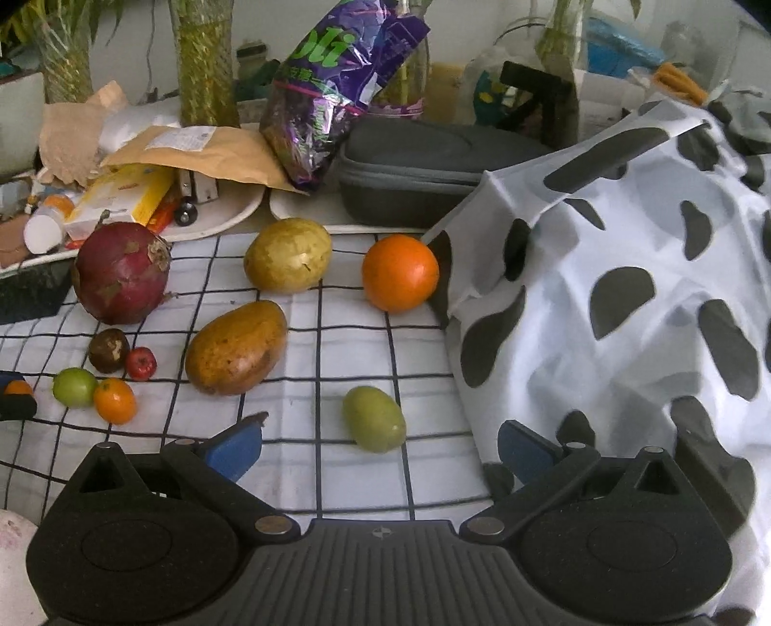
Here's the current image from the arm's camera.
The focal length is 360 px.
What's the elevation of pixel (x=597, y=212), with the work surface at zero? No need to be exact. 4 inches
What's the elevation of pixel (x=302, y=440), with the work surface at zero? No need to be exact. 0 inches
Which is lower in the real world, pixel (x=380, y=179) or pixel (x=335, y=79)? Pixel (x=380, y=179)
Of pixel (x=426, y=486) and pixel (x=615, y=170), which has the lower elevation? Pixel (x=426, y=486)
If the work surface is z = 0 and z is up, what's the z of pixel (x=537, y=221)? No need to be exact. 3 inches
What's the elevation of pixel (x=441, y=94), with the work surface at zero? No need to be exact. 2 inches
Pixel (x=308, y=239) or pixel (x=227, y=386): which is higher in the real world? Pixel (x=308, y=239)
